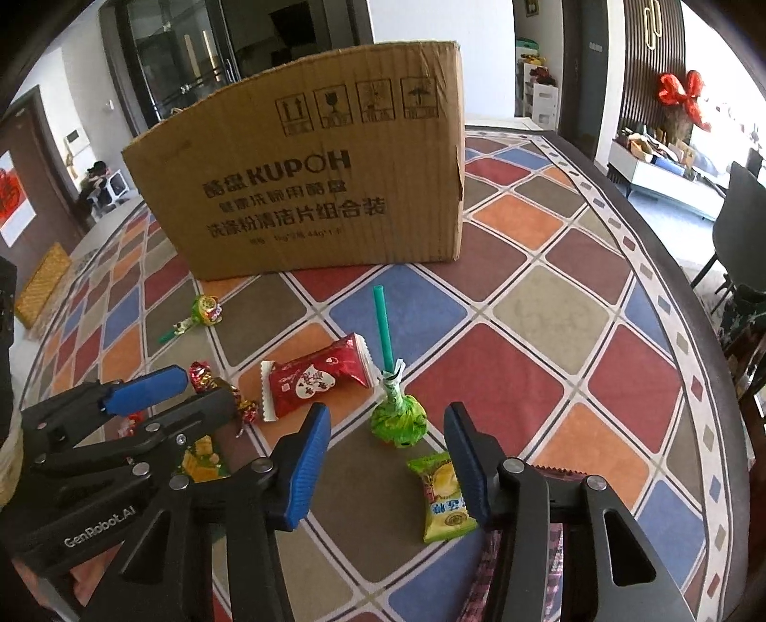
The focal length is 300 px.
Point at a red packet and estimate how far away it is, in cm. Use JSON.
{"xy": [296, 383], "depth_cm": 14.3}
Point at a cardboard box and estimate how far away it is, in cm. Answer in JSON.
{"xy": [331, 158], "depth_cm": 14.0}
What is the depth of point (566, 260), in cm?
19.6
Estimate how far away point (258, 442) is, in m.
0.144
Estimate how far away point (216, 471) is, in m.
0.124
